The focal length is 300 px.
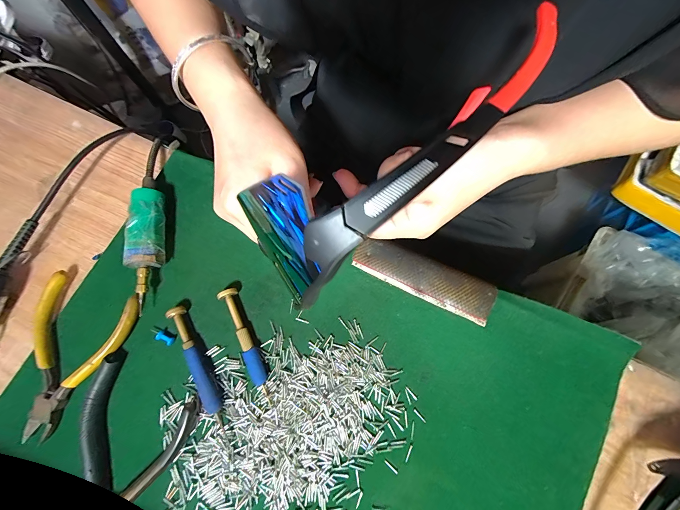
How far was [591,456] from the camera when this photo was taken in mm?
218

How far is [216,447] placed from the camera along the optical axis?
224 millimetres

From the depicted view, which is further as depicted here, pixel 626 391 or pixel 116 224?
pixel 116 224

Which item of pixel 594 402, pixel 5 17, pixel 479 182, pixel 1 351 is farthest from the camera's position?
pixel 5 17

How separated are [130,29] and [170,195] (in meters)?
1.206

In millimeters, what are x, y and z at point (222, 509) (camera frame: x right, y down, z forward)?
(-85, 184, 215)

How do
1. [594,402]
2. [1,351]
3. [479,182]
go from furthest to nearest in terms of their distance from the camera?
[1,351]
[594,402]
[479,182]

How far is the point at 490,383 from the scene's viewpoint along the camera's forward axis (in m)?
0.234

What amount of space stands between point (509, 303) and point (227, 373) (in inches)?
9.27

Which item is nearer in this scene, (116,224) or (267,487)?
(267,487)

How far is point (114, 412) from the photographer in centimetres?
23.5

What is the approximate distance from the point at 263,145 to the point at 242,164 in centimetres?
1.7

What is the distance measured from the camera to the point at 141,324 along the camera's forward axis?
249mm

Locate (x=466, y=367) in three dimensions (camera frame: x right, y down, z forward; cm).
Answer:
(10.0, 9.0, 23.7)

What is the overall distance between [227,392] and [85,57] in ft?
4.598

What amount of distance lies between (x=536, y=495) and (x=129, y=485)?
0.296m

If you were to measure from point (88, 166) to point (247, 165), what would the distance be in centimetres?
22.4

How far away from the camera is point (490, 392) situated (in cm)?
23.2

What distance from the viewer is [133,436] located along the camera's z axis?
0.754 ft

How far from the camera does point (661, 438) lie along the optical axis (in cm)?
21.8

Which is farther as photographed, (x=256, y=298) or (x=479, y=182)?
(x=256, y=298)

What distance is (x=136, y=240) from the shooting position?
23.9 cm

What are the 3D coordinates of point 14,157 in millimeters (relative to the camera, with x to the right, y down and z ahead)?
(-324, -97, 297)
